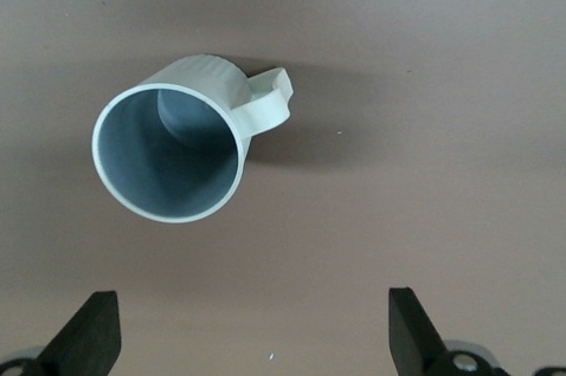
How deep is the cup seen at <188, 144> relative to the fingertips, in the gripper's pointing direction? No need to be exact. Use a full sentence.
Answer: Moving straight along its axis, the tool tip reaches the level of the cup seen at <188, 144> after 19 centimeters.
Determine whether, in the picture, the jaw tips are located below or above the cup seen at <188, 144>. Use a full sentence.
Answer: The jaw tips appear below the cup seen at <188, 144> in the picture.
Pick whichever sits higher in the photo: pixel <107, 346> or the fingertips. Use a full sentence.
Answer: The fingertips are higher in the photo.
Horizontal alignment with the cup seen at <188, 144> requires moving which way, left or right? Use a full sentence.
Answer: With respect to the fingers, the cup seen at <188, 144> is located on the left.
